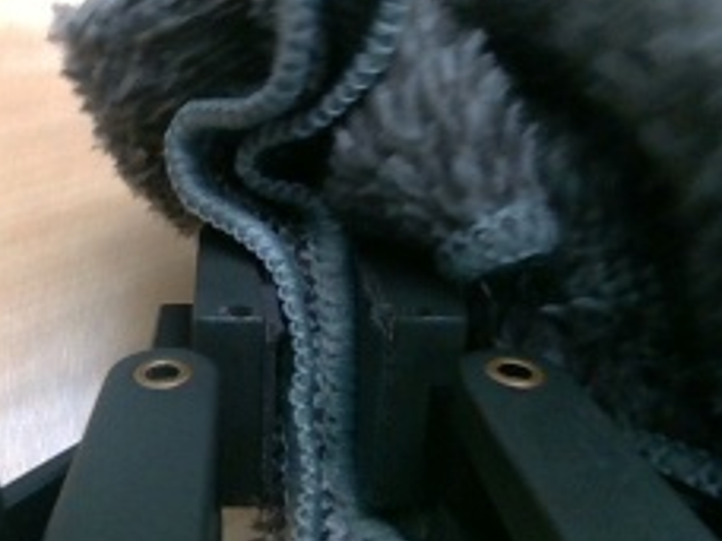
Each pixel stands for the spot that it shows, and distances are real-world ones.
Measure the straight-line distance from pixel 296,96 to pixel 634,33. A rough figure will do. 37 mm.
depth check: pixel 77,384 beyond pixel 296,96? Yep.
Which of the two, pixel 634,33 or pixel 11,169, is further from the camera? Pixel 11,169.
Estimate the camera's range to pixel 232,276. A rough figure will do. 91 mm.
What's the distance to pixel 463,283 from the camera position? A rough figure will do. 90 mm.
